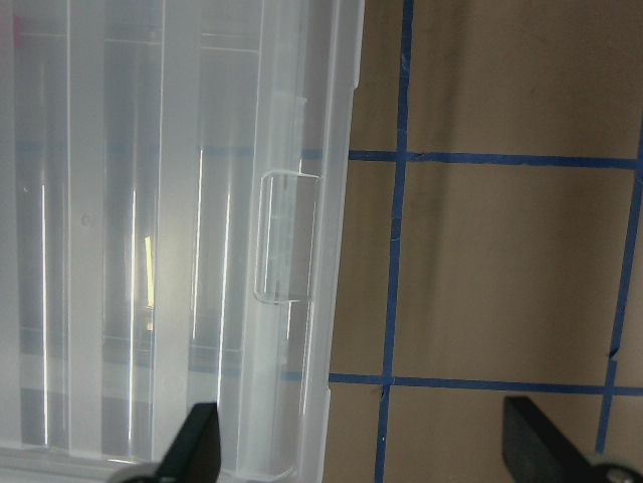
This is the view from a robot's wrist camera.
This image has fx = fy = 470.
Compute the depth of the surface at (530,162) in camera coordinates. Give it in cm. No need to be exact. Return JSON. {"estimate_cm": 46}
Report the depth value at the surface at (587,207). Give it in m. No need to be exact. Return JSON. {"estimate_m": 0.47}
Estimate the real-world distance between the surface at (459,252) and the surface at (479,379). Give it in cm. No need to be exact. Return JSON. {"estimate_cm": 14}
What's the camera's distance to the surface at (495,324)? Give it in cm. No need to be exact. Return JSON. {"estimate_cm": 49}
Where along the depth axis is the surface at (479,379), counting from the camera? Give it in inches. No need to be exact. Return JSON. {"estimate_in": 20}
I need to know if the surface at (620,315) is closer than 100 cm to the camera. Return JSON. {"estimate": true}
